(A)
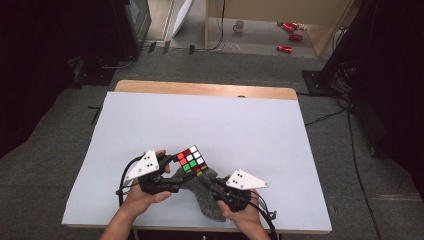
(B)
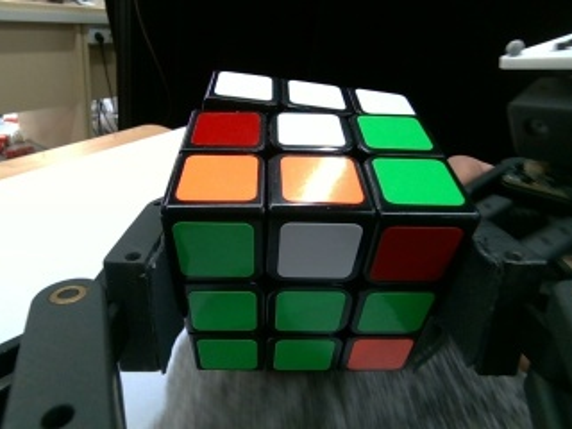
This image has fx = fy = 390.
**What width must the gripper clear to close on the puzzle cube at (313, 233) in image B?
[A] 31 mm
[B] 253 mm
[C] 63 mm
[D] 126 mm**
C

